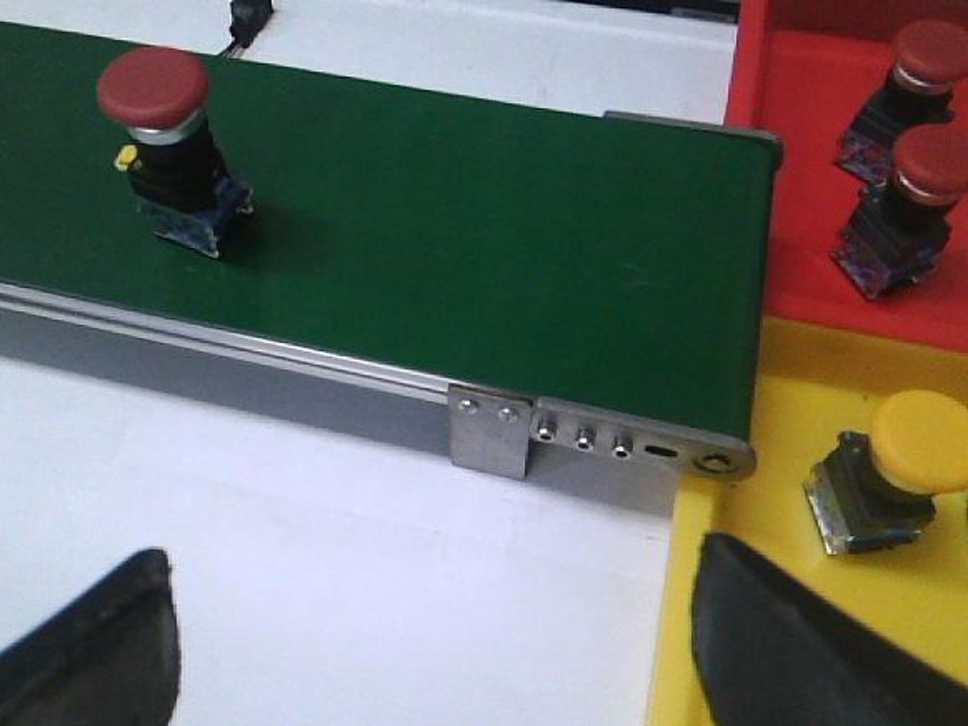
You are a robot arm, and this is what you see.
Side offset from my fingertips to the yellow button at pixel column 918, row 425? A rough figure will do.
right by 160 mm
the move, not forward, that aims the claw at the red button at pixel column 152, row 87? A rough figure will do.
left by 102 mm / up by 65 mm
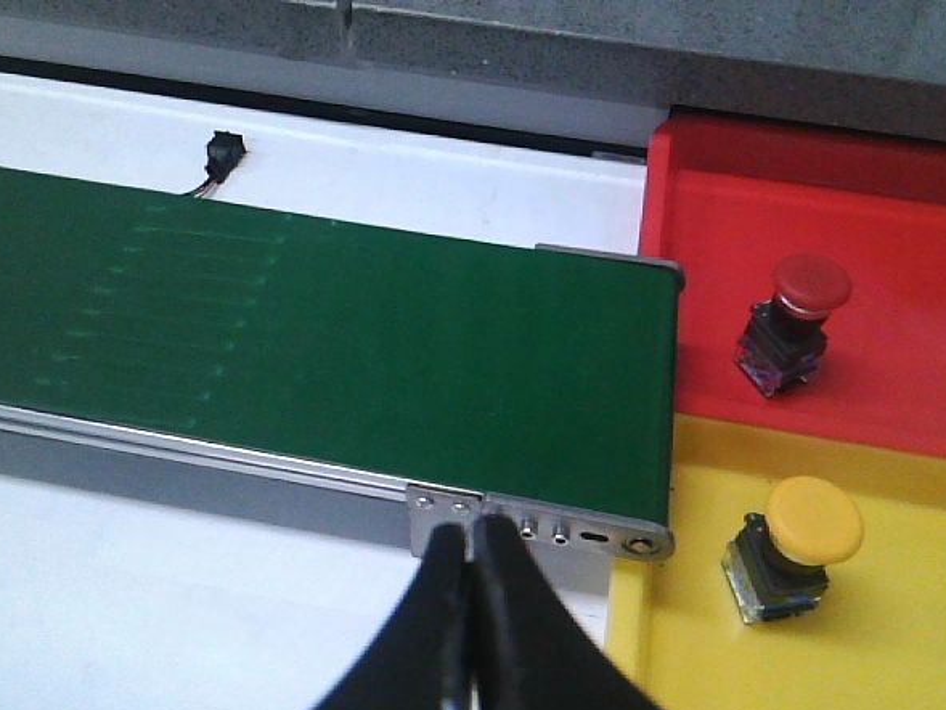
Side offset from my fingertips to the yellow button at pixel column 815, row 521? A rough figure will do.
right by 134 mm
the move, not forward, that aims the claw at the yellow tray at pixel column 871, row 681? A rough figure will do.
right by 173 mm / down by 183 mm
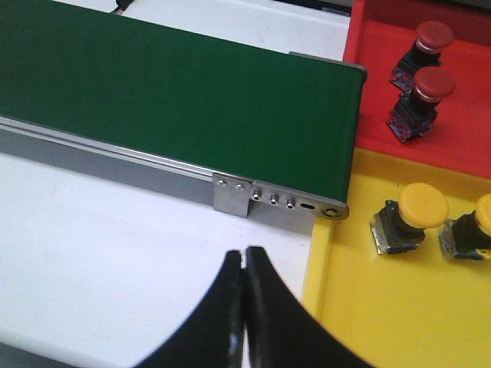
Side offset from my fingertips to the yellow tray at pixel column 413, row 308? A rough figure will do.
right by 139 mm
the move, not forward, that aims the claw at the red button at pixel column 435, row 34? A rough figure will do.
right by 188 mm / up by 69 mm
